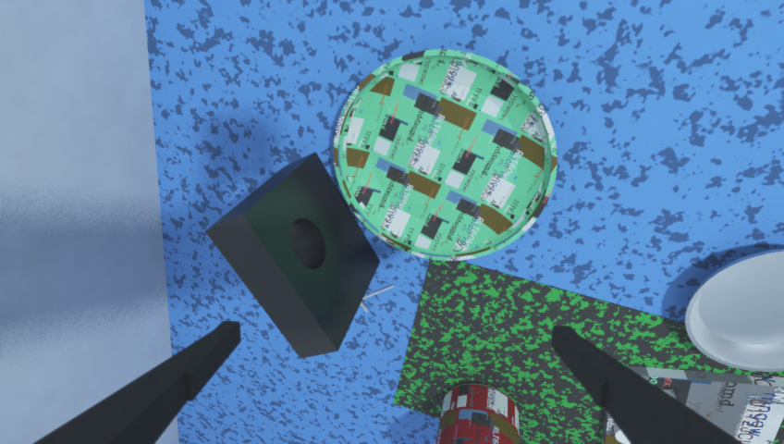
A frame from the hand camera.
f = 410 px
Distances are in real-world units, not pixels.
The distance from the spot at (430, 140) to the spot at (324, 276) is 0.12 m.
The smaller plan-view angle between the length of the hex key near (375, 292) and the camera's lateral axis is 35 deg.
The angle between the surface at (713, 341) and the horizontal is 51 deg.
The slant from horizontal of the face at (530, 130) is 32 deg.
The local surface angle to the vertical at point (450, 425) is 0 deg.
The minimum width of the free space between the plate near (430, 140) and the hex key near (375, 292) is 0.05 m.
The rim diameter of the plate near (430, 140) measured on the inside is 0.14 m.
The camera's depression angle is 57 deg.
